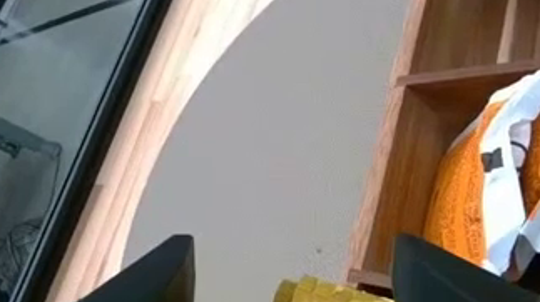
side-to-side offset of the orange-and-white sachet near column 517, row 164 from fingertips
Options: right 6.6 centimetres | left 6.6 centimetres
right 6.6 centimetres
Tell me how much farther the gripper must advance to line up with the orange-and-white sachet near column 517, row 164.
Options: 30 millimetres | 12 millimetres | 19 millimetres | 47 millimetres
47 millimetres
